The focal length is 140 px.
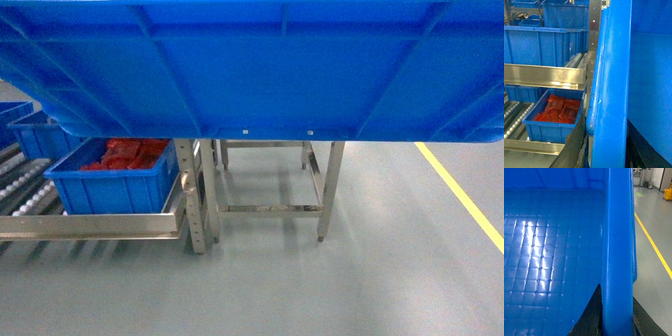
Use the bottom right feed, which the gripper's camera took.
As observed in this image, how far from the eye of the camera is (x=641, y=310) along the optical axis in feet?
0.23

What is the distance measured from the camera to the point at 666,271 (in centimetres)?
165.4

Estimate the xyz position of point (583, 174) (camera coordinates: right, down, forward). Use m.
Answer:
(-0.008, -0.137, 0.251)

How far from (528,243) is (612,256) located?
0.731 ft

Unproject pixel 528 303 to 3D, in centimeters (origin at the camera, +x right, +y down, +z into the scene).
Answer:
(-9.4, 8.3, 22.8)

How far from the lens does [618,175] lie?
98 mm

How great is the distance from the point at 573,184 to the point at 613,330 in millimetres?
273

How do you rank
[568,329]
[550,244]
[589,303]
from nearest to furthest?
1. [589,303]
2. [568,329]
3. [550,244]

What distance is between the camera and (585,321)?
0.06 meters

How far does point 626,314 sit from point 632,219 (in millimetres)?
55

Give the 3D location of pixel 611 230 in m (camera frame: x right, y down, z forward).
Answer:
(0.014, -0.013, 0.083)

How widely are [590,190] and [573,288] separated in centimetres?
19.1

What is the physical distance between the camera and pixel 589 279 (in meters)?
0.23

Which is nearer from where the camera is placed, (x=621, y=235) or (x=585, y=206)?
(x=621, y=235)

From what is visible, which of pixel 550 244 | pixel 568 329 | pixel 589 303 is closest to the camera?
pixel 589 303

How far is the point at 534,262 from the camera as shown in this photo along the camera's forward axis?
25.0cm

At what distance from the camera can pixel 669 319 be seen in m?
1.17

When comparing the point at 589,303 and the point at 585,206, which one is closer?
the point at 589,303

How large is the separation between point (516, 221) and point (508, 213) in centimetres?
2.6

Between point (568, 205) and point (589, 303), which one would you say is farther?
point (568, 205)

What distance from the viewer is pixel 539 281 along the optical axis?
0.777ft

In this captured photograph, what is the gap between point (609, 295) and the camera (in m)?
0.07

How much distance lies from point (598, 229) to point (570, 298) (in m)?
0.13
